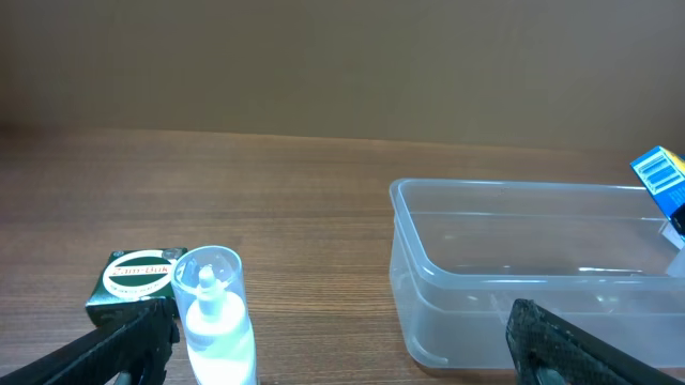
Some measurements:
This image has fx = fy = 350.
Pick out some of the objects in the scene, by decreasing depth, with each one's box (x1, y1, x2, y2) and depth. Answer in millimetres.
1. clear plastic container: [390, 180, 685, 369], 371 mm
2. green soap box: [86, 248, 187, 326], 282 mm
3. clear plastic bottle: [172, 246, 258, 385], 150 mm

